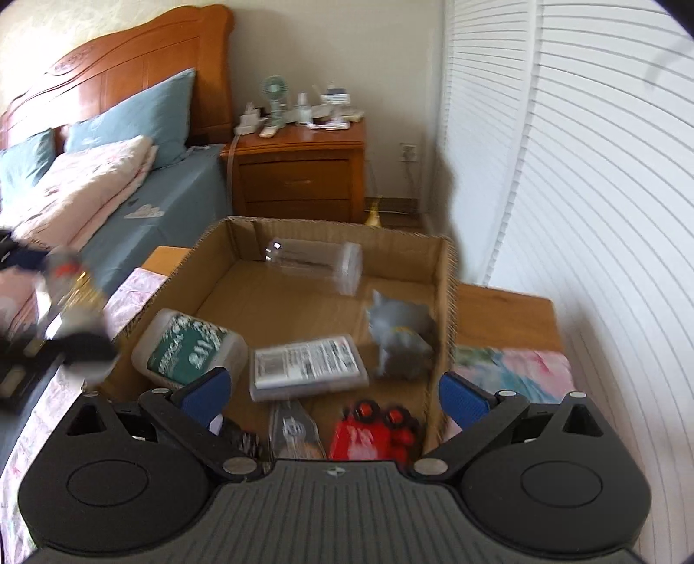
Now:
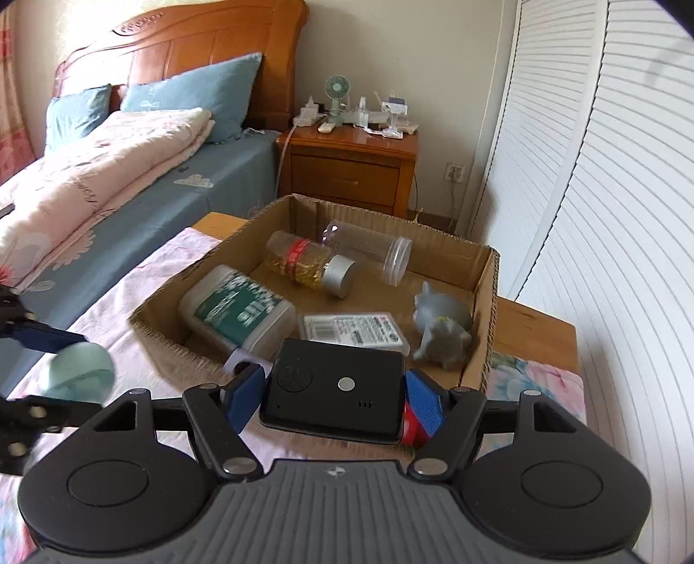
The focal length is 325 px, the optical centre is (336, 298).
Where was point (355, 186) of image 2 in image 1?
[307, 185]
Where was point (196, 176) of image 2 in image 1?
[145, 207]
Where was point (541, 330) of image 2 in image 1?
[515, 313]
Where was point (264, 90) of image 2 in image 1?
[202, 105]
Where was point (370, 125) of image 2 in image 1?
[313, 120]
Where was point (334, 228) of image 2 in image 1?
[277, 245]
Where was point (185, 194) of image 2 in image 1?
[137, 228]
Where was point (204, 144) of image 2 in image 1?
[150, 172]
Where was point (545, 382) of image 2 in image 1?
[525, 370]
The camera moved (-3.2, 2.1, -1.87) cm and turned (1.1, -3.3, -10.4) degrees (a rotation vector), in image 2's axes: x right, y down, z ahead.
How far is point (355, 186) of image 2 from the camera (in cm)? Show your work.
Same point in image 1: (307, 185)
Lens distortion: small
Without the rotation = (307, 185) rotated by (-1.1, 3.3, 10.4) degrees = (346, 190)
Parallax in x = 346 - 355 = -9 px, too small to triangulate
Depth ~ 105.5 cm
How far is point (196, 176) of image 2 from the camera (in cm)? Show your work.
Same point in image 1: (145, 207)
Lens distortion: too large to triangulate
Depth ~ 79.3 cm
